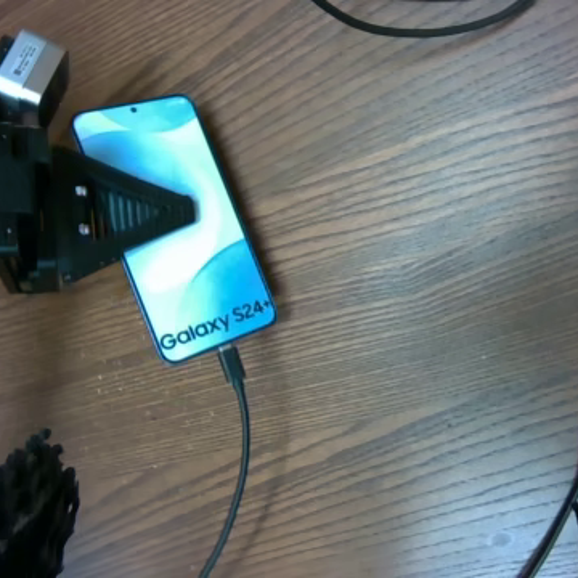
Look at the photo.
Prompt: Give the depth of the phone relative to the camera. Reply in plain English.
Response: The phone lies at roughly 32.3 cm from the camera.

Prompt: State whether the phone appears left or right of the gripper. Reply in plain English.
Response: Relative to the end effector, the phone falls on the left.

